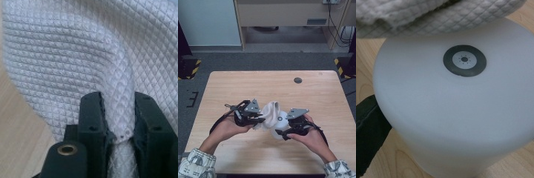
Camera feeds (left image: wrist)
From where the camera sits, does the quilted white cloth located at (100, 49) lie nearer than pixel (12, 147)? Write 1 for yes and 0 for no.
1
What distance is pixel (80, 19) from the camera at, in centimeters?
11.8
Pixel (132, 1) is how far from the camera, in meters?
0.105
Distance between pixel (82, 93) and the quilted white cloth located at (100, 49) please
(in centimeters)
2.5
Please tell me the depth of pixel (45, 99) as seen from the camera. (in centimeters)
13.2
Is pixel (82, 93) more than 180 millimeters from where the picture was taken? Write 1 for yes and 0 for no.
0
